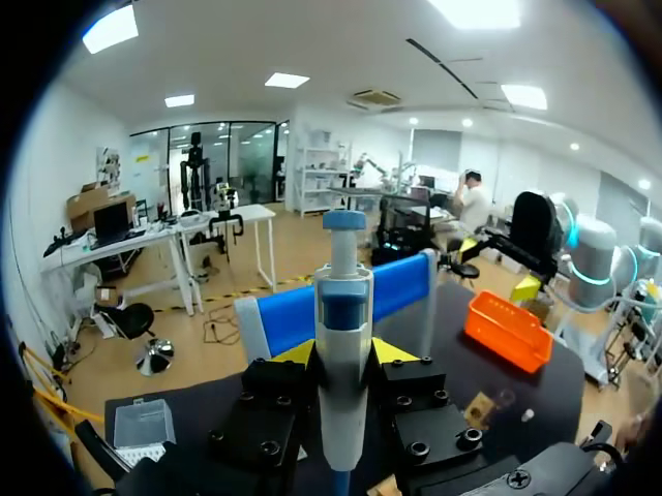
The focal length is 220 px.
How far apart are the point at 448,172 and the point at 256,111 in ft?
17.147

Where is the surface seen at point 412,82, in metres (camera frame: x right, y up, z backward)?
(1.051, 2.614, -2.348)

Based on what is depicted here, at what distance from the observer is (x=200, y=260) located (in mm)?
2362

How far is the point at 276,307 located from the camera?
0.201 m

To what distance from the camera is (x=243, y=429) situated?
0.166 ft

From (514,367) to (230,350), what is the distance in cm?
155.7

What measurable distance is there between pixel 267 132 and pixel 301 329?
5.973 metres

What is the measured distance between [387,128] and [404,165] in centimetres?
287.6

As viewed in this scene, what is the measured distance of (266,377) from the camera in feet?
0.245

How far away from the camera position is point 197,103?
9.639ft

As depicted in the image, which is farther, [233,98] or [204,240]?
[233,98]

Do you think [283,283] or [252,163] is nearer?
[283,283]

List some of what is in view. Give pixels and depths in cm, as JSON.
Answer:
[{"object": "pipette", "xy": [342, 301], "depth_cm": 9.0}]

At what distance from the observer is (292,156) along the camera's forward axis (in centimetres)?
435.5

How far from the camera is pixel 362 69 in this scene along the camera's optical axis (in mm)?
2177

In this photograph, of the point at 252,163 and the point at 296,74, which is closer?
the point at 296,74

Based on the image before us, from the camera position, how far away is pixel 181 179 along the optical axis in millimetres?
2140

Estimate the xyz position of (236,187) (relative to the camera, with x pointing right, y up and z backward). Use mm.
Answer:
(-2669, 1800, -4936)
